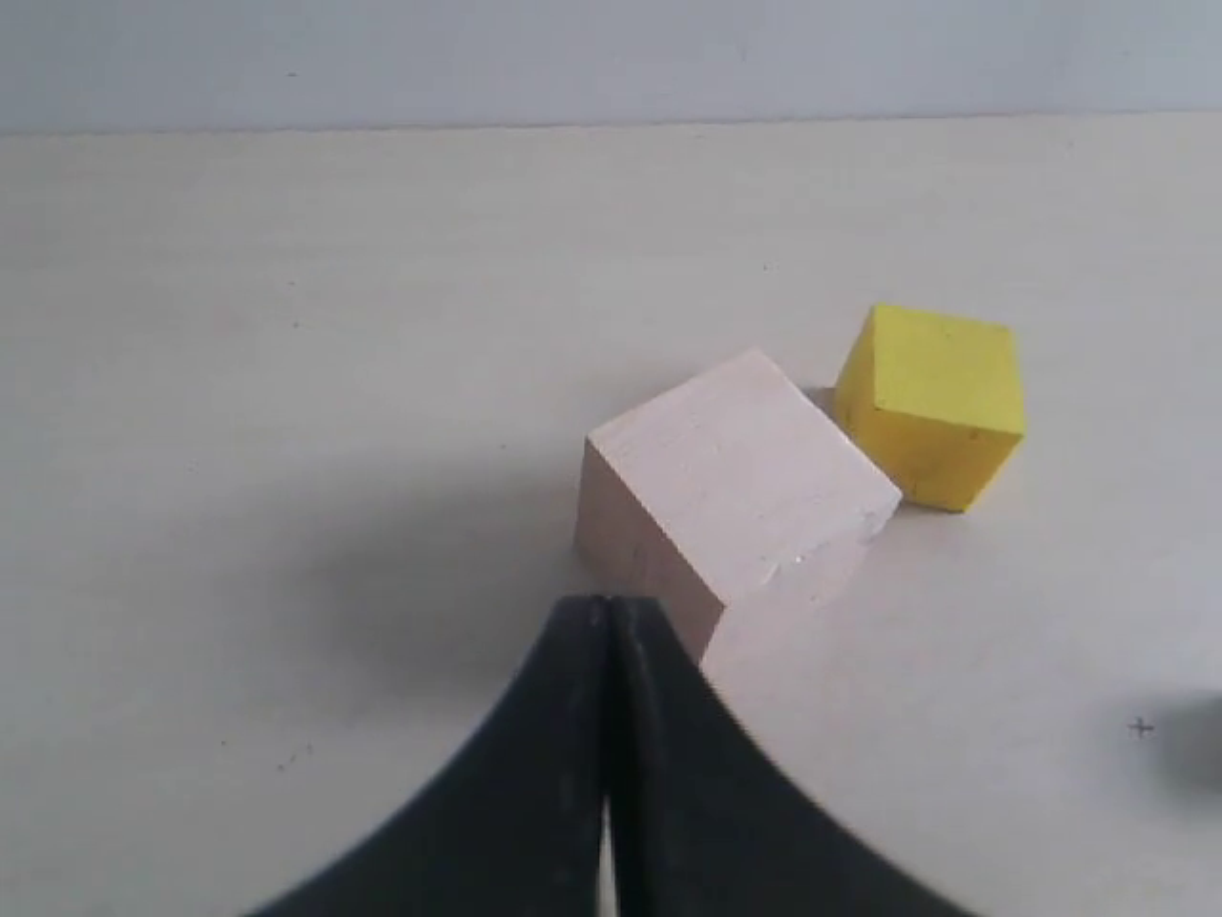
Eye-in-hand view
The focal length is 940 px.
<question>The large cube at column 736, row 501 and the yellow cube at column 930, row 402: which one is nearer to the camera?</question>
<answer>the large cube</answer>
<question>Let me know whether the yellow cube at column 930, row 402 exceeds 4 centimeters in width. Reply YES or NO.</question>
<answer>YES</answer>
<question>Roughly how far is the large cube at column 736, row 501 from the yellow cube at column 930, row 402 in the actual scene, in cm?</question>
<answer>11.2 centimeters</answer>
